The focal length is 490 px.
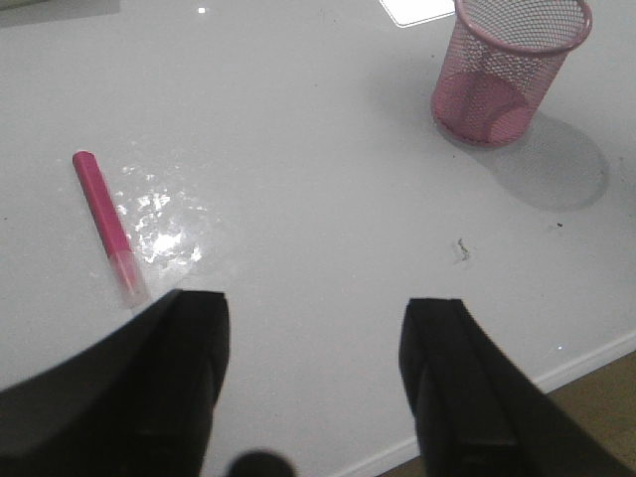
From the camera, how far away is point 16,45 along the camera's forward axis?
0.44m

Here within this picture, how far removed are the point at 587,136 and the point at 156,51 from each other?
0.37 metres

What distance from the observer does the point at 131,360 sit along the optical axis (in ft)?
0.27

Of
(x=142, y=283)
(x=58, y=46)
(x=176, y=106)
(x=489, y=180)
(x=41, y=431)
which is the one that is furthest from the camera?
(x=58, y=46)

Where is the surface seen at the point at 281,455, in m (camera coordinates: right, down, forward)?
(-0.021, 0.134, 0.274)

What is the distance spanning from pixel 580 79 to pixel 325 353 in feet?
1.07

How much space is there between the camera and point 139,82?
1.373ft

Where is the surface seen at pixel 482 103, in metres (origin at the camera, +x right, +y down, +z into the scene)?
(0.118, -0.081, 0.353)

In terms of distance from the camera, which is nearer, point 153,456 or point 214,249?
point 153,456

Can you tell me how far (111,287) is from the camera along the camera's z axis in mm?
324

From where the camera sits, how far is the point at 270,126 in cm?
39.6

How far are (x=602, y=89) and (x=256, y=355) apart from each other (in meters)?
0.36

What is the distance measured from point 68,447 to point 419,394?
0.06m

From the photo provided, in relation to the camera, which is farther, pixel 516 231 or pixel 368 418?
pixel 516 231

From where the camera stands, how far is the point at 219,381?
10.8 cm

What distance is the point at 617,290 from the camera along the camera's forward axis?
328mm

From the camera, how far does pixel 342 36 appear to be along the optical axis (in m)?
0.45

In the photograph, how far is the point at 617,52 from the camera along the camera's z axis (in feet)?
1.47

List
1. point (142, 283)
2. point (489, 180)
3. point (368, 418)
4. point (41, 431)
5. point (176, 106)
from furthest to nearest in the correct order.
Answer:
point (176, 106), point (489, 180), point (142, 283), point (368, 418), point (41, 431)

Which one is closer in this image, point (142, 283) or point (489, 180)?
point (142, 283)

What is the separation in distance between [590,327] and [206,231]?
264 millimetres

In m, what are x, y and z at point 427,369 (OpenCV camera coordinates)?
(0.020, 0.029, 0.091)

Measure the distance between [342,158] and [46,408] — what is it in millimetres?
325
